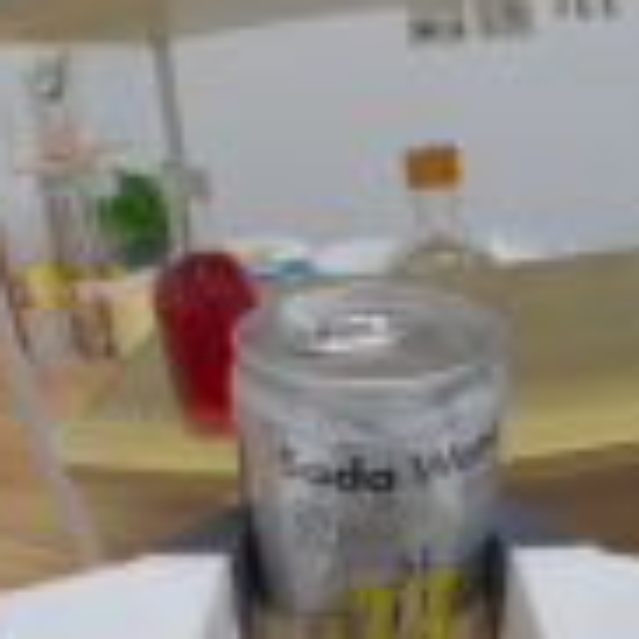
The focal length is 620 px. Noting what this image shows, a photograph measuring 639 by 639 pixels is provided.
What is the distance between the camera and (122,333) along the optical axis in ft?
2.159

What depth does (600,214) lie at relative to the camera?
6.308 feet

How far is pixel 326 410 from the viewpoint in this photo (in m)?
0.092

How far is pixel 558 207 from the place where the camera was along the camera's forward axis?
1.934 meters

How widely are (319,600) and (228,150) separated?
6.682ft

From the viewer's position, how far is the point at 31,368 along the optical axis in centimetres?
68.6

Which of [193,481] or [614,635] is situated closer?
[614,635]

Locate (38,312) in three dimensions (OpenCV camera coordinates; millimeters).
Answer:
(-343, 4, 699)

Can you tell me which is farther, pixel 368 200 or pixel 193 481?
pixel 368 200

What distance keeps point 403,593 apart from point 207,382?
13.3cm

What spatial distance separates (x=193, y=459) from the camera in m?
0.219

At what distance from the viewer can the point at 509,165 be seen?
1.902m

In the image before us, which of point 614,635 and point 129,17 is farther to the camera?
point 129,17

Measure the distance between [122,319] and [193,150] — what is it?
4.987 ft

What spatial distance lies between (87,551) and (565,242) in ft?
1.787

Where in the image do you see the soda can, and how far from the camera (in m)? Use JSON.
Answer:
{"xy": [368, 509], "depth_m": 0.096}

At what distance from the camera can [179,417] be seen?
245 millimetres

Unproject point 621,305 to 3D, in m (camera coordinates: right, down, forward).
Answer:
(0.149, -0.002, 0.280)
